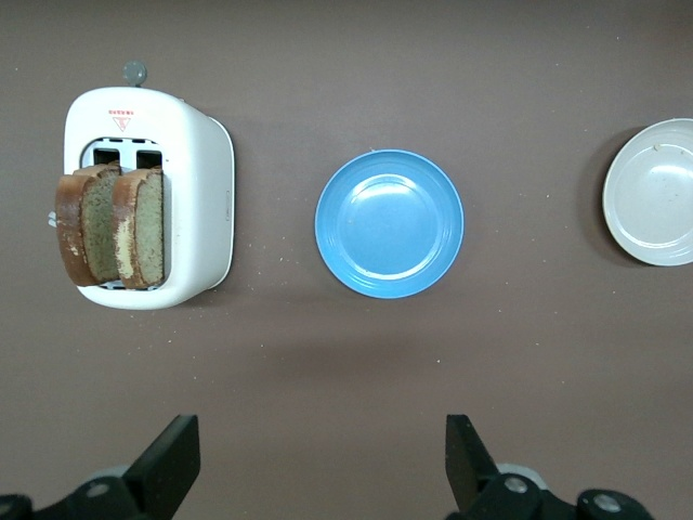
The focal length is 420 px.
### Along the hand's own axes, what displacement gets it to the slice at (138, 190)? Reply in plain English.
Approximately 0.169 m to the left, 0.108 m up and 0.197 m forward.

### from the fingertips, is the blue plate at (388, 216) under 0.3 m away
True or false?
false

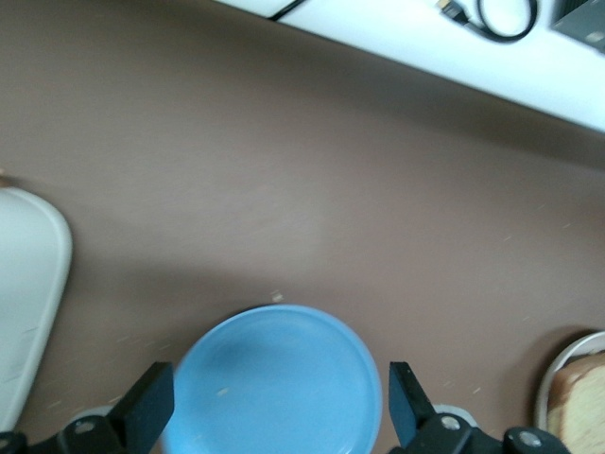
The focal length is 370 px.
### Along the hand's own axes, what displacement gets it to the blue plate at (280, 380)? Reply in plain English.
Approximately 0.015 m to the left, 0.100 m down and 0.183 m forward.

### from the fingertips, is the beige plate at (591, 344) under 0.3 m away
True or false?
false

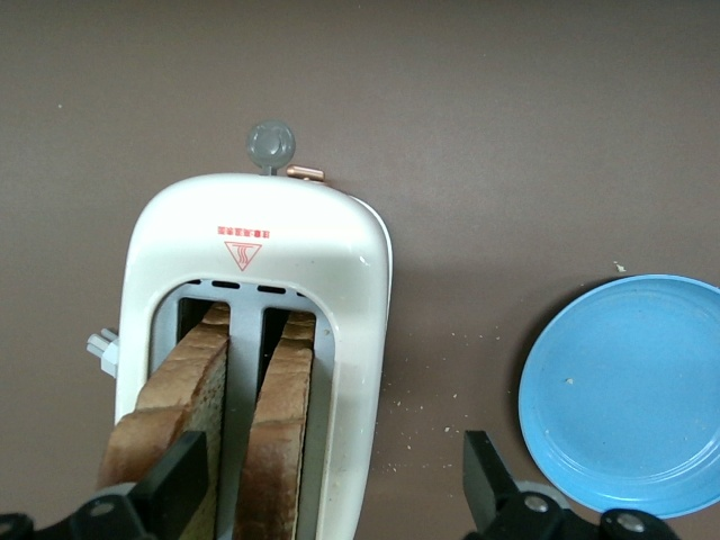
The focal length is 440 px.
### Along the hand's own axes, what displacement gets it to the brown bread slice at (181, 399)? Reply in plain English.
Approximately 0.058 m to the left, 0.016 m up and 0.001 m back.

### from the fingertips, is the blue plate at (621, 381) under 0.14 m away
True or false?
false

